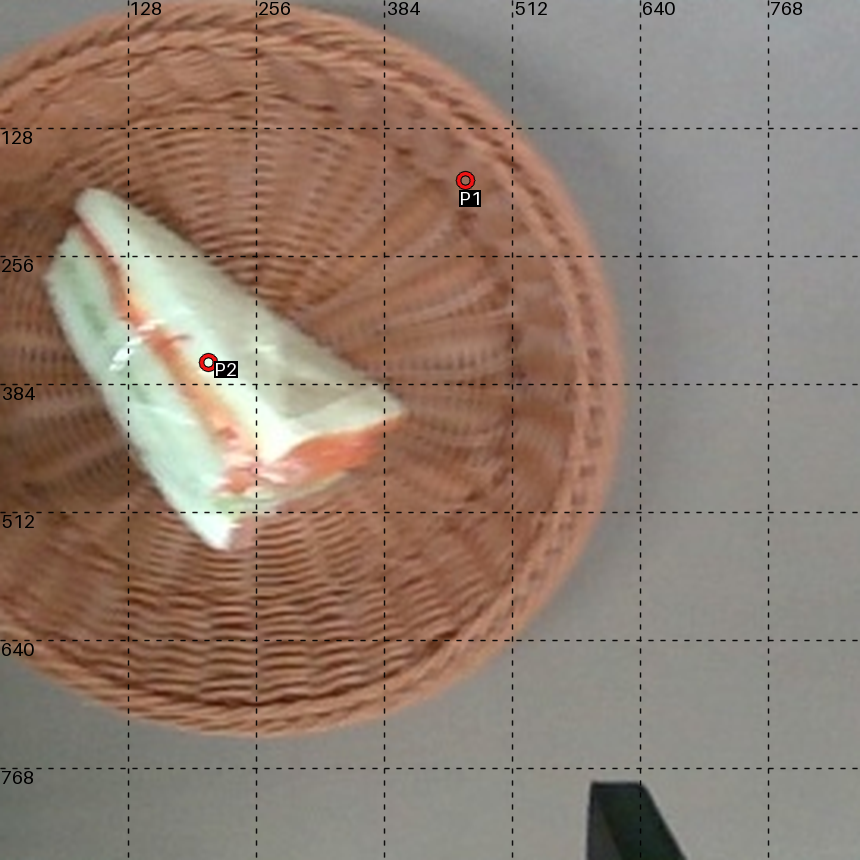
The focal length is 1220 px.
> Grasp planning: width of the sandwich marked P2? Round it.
approximately 3 inches
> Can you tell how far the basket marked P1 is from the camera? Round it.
approximately 18 inches
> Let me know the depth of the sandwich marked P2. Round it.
approximately 16 inches
